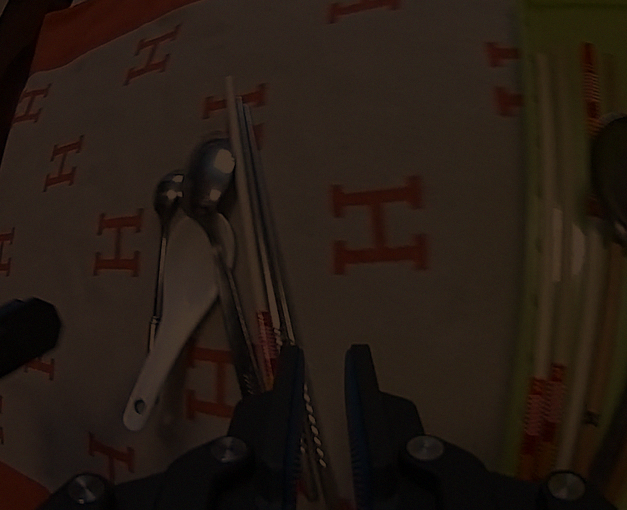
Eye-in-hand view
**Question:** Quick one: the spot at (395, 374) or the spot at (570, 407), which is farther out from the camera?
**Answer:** the spot at (395, 374)

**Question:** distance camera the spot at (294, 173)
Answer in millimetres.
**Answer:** approximately 231 millimetres

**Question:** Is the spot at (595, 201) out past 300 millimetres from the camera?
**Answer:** no

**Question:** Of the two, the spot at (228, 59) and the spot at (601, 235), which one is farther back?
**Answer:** the spot at (228, 59)

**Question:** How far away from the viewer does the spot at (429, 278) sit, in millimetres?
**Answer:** approximately 191 millimetres

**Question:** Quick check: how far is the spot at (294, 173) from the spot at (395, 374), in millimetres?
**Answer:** approximately 110 millimetres

